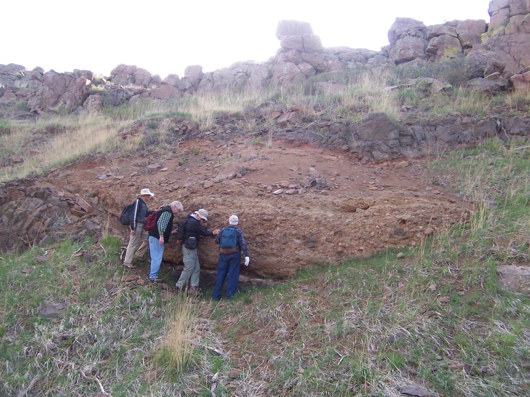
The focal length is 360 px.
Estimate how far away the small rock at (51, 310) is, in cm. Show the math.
Edges: (39, 310), (66, 308)
Physical span: about 38.6 cm
Span in the image = sqrt((66 - 39)^2 + (310 - 308)^2) = 27 px
Depth = focal length * physical span / span in the image = 360 * 38.6 / 27 = 514.7 cm
